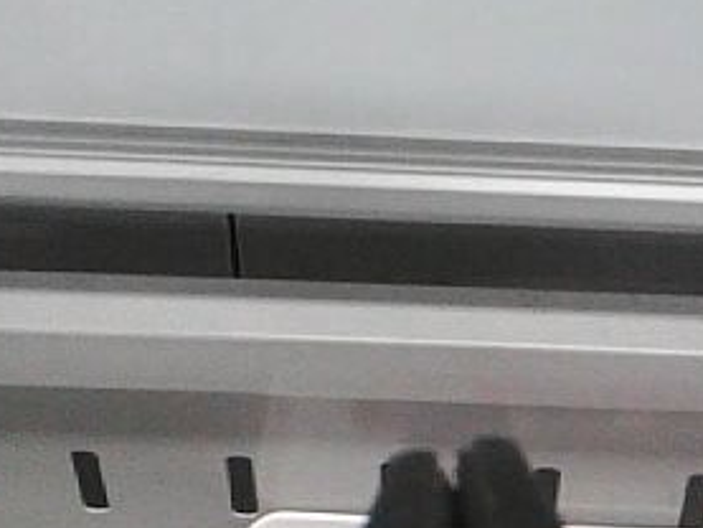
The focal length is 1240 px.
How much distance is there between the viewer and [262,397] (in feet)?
1.073

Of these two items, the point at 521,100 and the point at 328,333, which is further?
the point at 328,333

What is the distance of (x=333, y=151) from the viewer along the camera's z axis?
0.260 m

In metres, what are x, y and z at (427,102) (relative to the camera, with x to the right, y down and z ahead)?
(0.016, -0.033, 0.253)

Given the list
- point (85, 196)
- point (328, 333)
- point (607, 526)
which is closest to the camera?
point (85, 196)

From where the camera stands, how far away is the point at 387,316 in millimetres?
295

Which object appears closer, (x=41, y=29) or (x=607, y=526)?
(x=41, y=29)

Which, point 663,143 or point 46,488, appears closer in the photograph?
point 663,143

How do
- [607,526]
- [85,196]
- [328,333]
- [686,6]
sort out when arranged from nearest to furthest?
[686,6] → [85,196] → [328,333] → [607,526]

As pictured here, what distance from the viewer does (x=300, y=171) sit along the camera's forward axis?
261mm

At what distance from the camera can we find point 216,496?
357 mm

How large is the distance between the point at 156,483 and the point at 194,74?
0.481 feet

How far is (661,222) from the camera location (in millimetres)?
255

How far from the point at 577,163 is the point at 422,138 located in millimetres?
33

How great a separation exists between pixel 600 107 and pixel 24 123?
11.8 cm

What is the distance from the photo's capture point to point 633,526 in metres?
0.346

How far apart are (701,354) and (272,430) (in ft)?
0.388

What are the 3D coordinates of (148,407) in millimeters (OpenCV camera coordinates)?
(-53, 37, 333)

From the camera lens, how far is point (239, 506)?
1.191 ft

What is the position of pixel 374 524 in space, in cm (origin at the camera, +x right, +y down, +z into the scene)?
(0.2, 2.0, 9.8)

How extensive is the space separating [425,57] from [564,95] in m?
0.030

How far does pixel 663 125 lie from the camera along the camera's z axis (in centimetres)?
25.4

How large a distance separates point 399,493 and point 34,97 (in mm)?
176
